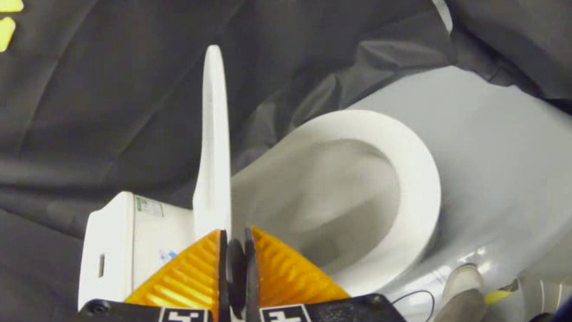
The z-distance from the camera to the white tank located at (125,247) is 42.8 centimeters.
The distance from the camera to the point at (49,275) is 84.3 centimeters.
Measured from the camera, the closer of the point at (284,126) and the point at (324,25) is the point at (324,25).
